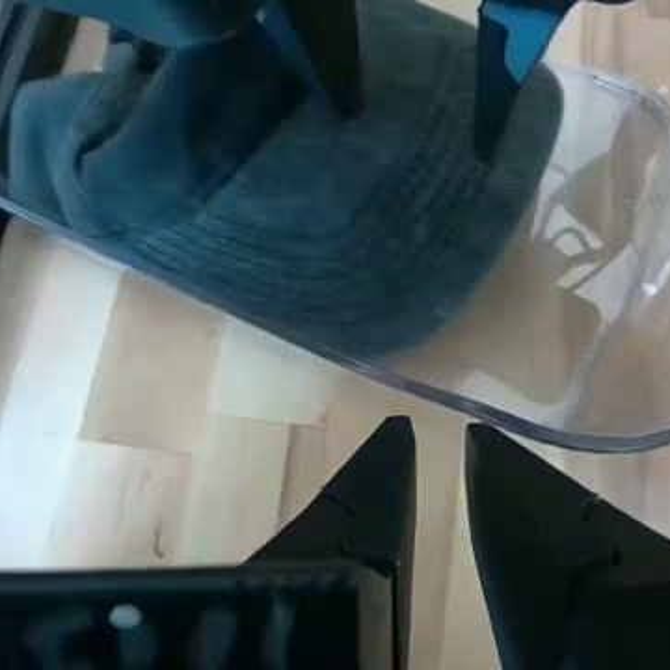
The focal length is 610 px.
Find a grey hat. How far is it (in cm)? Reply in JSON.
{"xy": [330, 224], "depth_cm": 17.8}
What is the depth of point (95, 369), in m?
0.214
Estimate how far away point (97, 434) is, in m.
0.207
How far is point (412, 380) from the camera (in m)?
0.202
